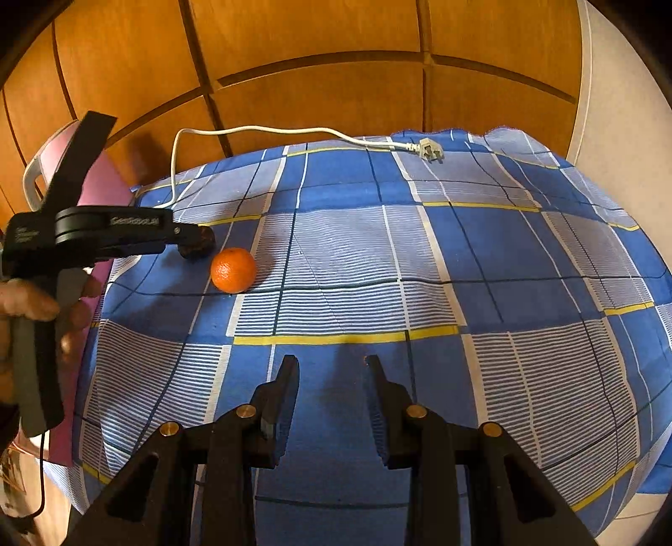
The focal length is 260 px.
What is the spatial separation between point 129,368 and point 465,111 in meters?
0.61

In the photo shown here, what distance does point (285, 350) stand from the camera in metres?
0.18

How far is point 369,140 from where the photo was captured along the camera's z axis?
1.229ft

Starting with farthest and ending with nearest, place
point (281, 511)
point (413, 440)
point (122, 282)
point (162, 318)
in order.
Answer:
point (122, 282), point (162, 318), point (281, 511), point (413, 440)

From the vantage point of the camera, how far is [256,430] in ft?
0.24

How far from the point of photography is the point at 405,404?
0.08 m

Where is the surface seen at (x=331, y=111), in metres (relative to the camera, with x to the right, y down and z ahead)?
(0.002, -0.321, 0.376)

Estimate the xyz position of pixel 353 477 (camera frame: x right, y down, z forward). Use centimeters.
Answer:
(1.2, 10.2, 11.6)

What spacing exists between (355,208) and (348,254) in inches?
2.79

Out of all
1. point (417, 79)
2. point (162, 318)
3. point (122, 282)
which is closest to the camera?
point (162, 318)

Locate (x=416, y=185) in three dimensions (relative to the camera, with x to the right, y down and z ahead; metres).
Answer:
(0.105, -0.132, 0.284)

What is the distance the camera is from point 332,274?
21.4 cm

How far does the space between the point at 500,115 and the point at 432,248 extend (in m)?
0.41

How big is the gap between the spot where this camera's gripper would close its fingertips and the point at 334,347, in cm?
4.4

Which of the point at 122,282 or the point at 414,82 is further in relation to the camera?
the point at 414,82

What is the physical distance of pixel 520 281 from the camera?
184mm

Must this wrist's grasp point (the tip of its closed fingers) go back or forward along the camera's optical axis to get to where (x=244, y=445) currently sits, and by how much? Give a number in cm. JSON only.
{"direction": "back", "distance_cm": 6.5}

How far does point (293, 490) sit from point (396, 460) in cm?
8.8

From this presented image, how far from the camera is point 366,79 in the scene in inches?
12.72

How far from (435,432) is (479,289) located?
15.4 cm

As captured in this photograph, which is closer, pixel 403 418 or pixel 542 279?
pixel 403 418

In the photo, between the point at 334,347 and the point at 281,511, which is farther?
the point at 334,347

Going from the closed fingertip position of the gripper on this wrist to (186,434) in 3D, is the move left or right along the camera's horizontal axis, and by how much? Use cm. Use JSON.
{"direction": "left", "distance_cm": 4.8}

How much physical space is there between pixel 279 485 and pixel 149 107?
622mm

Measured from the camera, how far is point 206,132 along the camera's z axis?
32.7cm

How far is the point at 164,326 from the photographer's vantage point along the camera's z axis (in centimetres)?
20.0

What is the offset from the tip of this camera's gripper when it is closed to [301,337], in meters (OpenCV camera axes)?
(-0.021, -0.005, 0.051)
